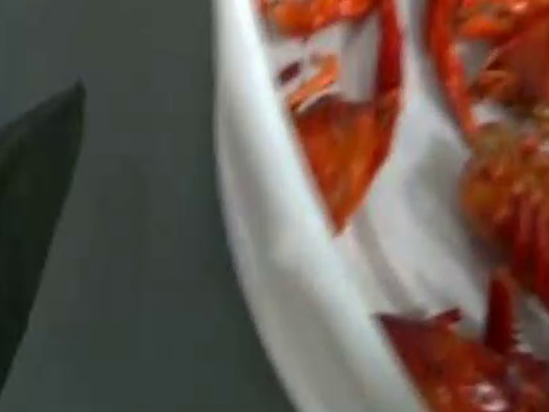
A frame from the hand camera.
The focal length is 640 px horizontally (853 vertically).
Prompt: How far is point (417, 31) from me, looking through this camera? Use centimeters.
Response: 20.5 cm

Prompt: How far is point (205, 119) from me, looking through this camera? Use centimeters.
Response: 20.4 cm

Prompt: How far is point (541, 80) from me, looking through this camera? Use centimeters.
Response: 19.8 cm

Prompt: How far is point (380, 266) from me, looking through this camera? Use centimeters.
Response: 19.1 cm

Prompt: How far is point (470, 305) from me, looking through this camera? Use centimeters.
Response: 19.3 cm

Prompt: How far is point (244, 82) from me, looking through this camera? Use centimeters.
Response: 10.6 cm

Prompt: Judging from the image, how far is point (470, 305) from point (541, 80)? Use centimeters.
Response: 5.8 cm

